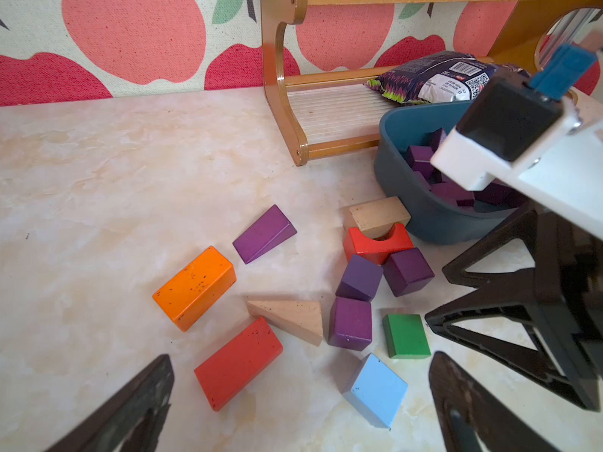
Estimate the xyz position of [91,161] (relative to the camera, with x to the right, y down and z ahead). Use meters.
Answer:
(-0.263, -0.076, 0.312)

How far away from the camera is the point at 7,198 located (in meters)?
0.27

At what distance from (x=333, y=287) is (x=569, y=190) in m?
0.17

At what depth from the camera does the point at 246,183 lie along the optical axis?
312mm

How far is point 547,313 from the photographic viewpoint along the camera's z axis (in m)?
0.10

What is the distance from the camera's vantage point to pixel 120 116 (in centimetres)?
36.5

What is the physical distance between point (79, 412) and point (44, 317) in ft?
0.28

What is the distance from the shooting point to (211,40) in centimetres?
41.0

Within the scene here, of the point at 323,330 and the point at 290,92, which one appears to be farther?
the point at 290,92

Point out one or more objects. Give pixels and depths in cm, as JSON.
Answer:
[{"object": "bin", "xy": [430, 223], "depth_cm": 25.1}]

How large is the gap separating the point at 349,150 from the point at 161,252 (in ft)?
0.82

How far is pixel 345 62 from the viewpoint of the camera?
45.8cm

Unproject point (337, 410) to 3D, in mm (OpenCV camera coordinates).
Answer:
(26, 128, 191)

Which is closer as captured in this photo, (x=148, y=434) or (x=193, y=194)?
(x=148, y=434)

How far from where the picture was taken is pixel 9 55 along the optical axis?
0.35 m

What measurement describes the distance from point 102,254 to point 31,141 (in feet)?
0.72

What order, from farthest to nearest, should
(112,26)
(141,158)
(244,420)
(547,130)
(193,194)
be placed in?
(112,26) → (141,158) → (193,194) → (244,420) → (547,130)

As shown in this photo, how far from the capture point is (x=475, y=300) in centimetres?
14.3
